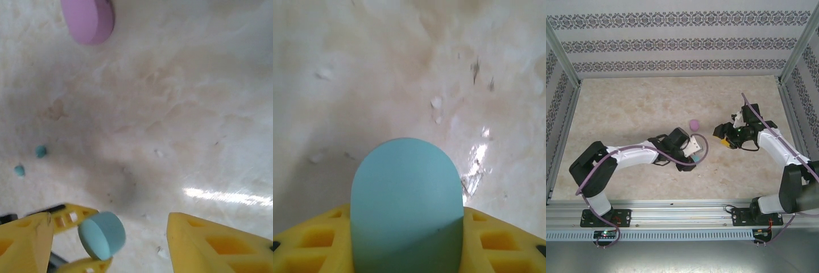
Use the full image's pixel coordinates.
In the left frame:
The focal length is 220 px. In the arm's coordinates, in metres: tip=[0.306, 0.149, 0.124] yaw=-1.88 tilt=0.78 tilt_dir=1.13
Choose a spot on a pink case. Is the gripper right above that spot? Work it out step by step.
Pink case: pixel (89, 19)
Where the gripper would land: (214, 147)
Gap right in the picture ≈ -0.107 m
Gap up in the picture ≈ 0.094 m
Picture right, in the arm's axes = (cos(yaw), sin(yaw)) = (cos(-1.88), sin(-1.88)) = (-0.304, -0.953)
Picture up, in the arm's axes = (-sin(yaw), cos(yaw)) = (0.953, -0.304)
Move = gap right * picture right + gap up * picture up = -0.107 * (-0.304, -0.953) + 0.094 * (0.953, -0.304) = (0.122, 0.073) m
Target = tip + move = (0.306, 0.149) + (0.122, 0.073) = (0.428, 0.222) m
Distance to move = sqrt(0.122^2 + 0.073^2) = 0.142 m
Lined up (within 0.02 m)? 0.142 >= 0.02, so no
